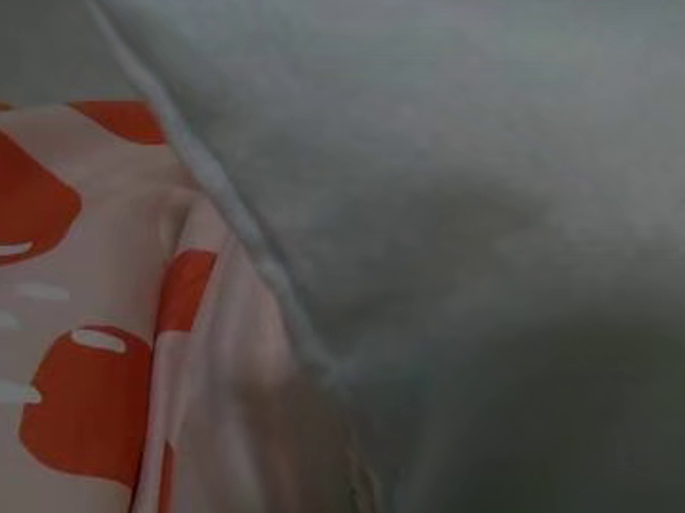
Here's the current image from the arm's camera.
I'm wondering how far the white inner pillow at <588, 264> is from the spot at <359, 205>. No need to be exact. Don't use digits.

eighteen millimetres

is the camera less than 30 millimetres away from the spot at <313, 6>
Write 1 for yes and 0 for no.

0

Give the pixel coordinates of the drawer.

no drawer in this image

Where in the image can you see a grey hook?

not in this picture

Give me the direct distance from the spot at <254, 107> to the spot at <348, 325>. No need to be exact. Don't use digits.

nineteen millimetres

